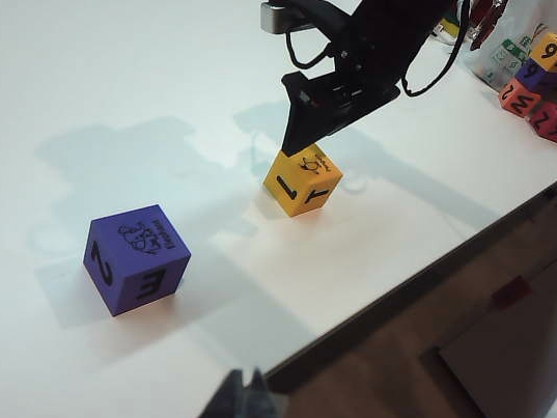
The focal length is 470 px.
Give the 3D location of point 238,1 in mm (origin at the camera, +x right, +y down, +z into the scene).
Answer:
(-67, -343, 776)

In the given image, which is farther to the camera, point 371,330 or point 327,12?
point 371,330

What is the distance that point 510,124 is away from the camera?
895 millimetres

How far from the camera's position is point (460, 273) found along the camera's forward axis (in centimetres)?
180.4

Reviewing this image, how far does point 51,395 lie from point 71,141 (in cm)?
23.0

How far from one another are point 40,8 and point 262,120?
0.283m

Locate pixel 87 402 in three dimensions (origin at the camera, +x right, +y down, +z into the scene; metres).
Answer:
(-0.117, 0.119, 0.297)

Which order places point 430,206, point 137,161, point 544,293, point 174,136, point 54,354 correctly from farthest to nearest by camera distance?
point 544,293 → point 430,206 → point 174,136 → point 137,161 → point 54,354

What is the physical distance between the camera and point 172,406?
315mm

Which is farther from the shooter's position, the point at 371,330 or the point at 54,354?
the point at 371,330

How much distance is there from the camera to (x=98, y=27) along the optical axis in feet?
1.867

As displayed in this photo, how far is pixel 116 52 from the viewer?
21.64 inches

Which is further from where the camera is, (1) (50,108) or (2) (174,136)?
(2) (174,136)

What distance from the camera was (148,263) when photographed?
32.0 centimetres

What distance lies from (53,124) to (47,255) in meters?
0.145

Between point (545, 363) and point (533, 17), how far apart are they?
82.4cm

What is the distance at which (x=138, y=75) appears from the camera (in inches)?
21.20

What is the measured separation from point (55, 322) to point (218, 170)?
0.712 ft

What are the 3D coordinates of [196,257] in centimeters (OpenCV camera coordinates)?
(-6.9, 4.1, 40.1)

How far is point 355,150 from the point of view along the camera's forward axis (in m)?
0.613

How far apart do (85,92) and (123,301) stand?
25.3 centimetres

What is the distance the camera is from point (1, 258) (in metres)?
0.337

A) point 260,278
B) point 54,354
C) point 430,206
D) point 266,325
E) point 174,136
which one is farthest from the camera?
point 430,206
